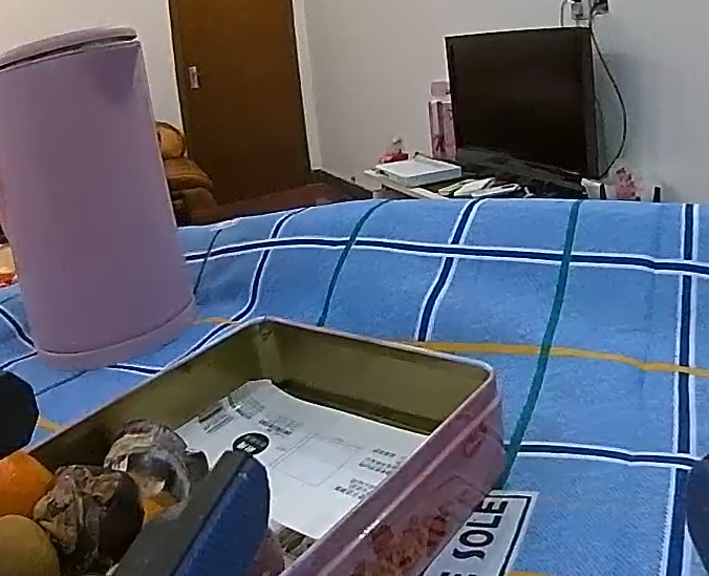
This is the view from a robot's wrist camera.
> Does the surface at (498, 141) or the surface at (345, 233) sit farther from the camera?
surface at (498, 141)
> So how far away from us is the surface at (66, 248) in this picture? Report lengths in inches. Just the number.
16.4
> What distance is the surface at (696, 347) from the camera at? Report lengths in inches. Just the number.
12.6
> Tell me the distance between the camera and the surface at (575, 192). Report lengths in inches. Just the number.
67.7
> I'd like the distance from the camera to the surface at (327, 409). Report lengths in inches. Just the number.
13.2
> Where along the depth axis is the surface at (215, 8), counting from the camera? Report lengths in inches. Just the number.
159.9
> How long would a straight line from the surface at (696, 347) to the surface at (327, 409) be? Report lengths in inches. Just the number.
8.1
